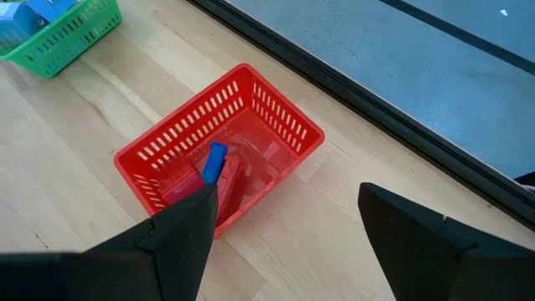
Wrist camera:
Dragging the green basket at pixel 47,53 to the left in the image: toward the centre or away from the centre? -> away from the centre
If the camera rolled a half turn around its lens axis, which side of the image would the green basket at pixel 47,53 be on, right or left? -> right
